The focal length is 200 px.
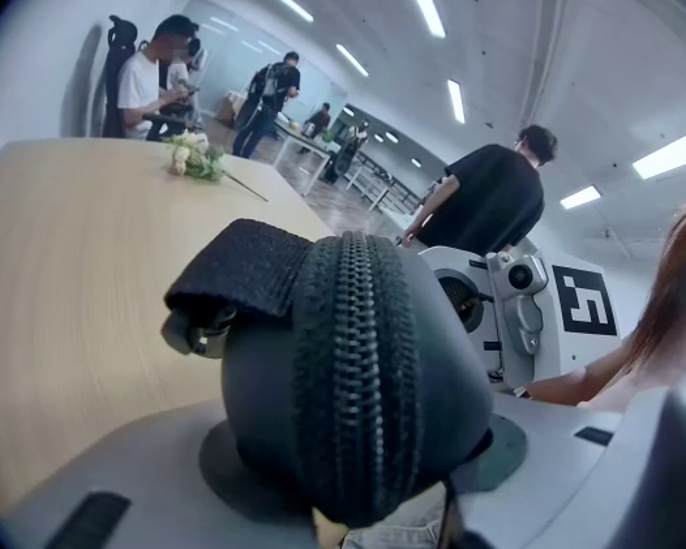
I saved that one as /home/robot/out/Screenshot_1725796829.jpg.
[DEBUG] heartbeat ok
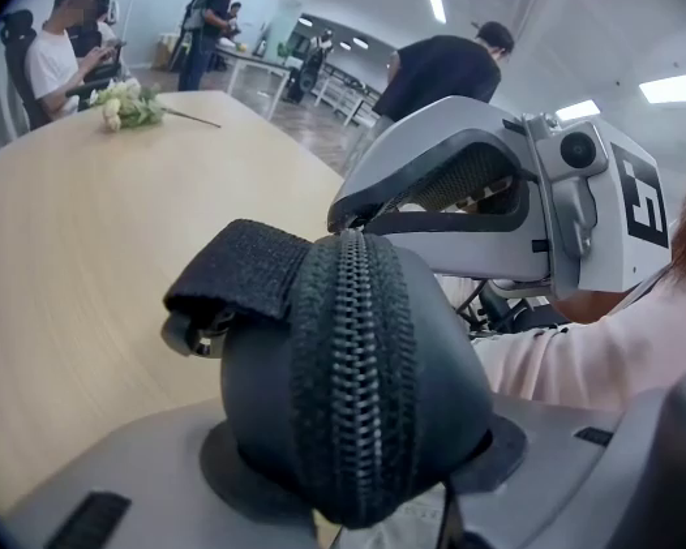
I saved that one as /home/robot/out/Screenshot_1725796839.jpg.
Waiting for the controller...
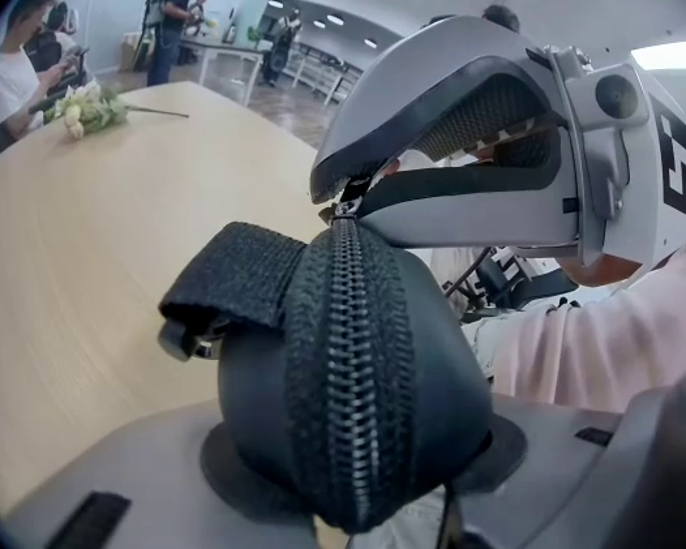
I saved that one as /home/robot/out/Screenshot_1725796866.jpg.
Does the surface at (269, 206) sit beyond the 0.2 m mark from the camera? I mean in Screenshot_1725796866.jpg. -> yes
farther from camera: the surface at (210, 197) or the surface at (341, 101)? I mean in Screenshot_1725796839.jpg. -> surface at (341, 101)
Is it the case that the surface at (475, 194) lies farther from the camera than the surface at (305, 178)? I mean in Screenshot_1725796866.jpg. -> no
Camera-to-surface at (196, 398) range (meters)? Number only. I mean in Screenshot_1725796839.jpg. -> 0.15
